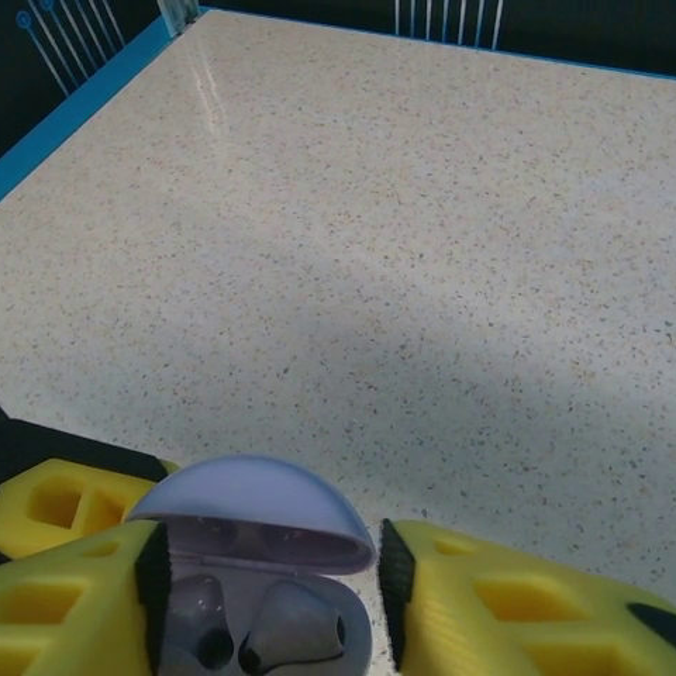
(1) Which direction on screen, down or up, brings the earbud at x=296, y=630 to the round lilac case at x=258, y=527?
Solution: Up.
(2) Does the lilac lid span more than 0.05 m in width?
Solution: No.
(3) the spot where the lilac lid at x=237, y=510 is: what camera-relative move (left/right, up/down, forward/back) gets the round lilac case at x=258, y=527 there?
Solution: Left: 0.004 m, then up: 0.005 m, then back: 0.005 m.
